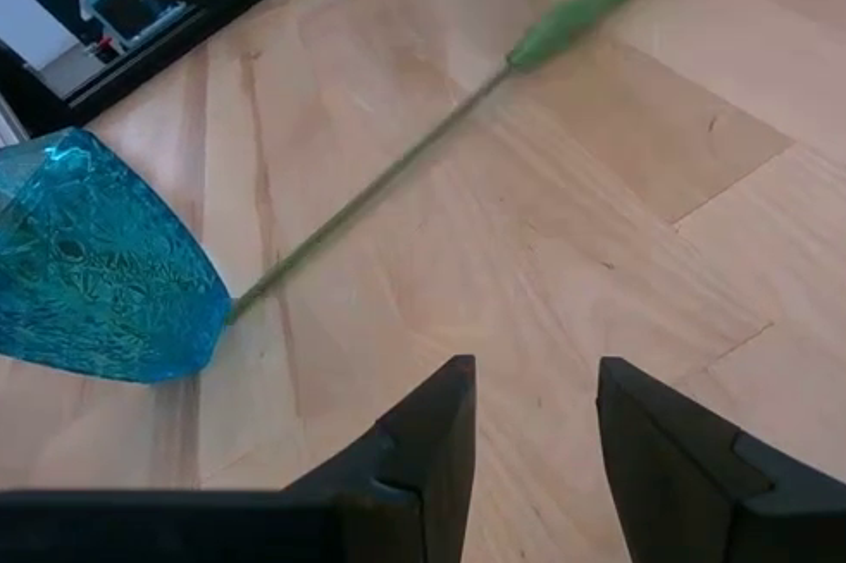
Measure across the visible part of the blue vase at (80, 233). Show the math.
Real size: about 9.2 cm
Endpoints: (71, 371), (88, 133)
Size in the image = sqrt((88 - 71)^2 + (371 - 133)^2) = 239 px
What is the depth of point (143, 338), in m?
0.218
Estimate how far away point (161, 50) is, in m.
0.574
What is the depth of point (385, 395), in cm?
18.6
